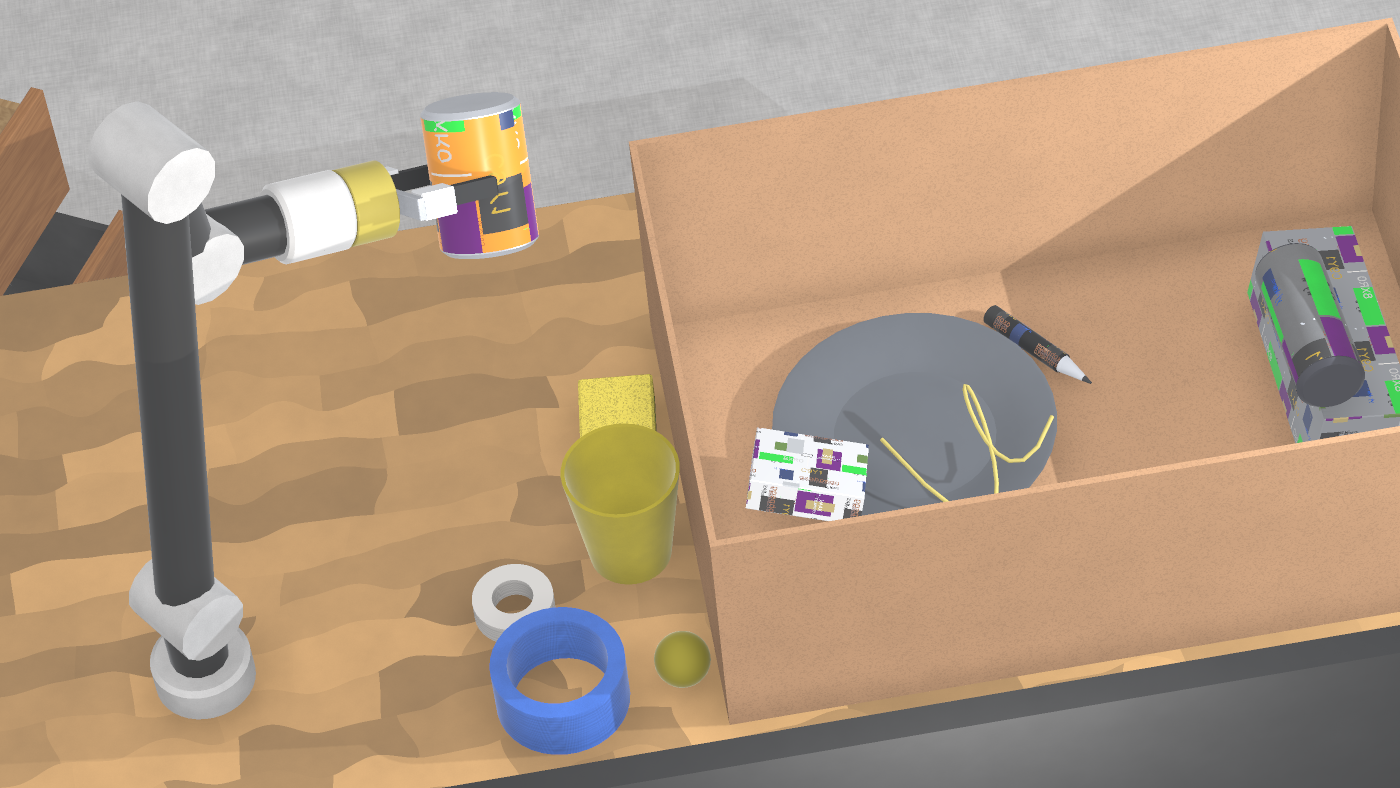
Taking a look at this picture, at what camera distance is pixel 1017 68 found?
4.710 metres

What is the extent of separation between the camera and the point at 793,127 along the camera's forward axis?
3.278 metres

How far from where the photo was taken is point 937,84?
4.703 m

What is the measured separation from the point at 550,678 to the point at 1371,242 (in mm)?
769

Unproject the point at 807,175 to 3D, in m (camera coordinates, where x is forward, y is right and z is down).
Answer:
(3.322, 0.084, -0.171)

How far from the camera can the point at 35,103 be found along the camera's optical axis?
12.419 feet

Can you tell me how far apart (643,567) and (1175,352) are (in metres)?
0.469

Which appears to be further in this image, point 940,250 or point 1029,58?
point 1029,58

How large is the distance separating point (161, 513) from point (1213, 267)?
0.902 meters

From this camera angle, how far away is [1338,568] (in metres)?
3.153

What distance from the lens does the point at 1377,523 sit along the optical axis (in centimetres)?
311.8

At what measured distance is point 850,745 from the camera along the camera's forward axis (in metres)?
2.531

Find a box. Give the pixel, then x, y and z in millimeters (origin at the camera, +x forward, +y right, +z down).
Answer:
(807, 476), at (3249, 82, 63)

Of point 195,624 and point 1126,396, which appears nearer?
point 195,624

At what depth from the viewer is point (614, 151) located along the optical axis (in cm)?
467.2

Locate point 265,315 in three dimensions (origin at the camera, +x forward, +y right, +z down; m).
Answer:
(3.474, -0.355, -0.064)

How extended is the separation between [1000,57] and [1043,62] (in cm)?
4.8
